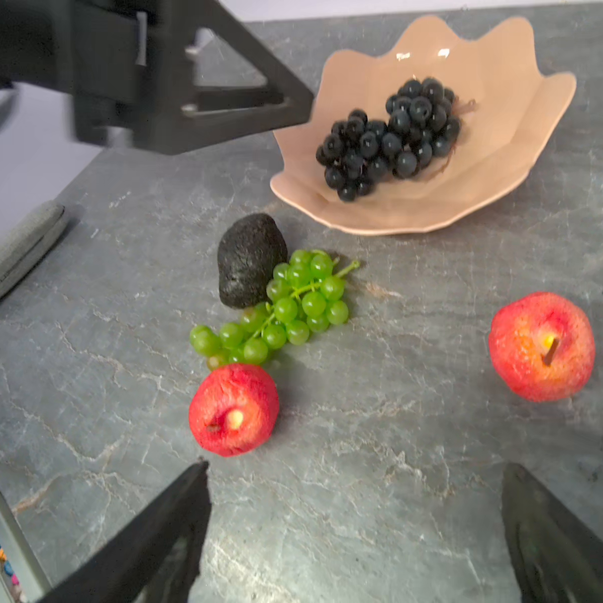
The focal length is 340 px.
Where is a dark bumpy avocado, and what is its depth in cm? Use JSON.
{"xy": [253, 247], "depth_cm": 28.5}
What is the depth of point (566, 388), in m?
0.180
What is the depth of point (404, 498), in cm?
21.1
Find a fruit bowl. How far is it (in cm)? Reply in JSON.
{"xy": [511, 103], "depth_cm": 29.3}
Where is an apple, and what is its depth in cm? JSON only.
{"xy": [541, 333], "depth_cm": 18.6}
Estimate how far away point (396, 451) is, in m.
0.224
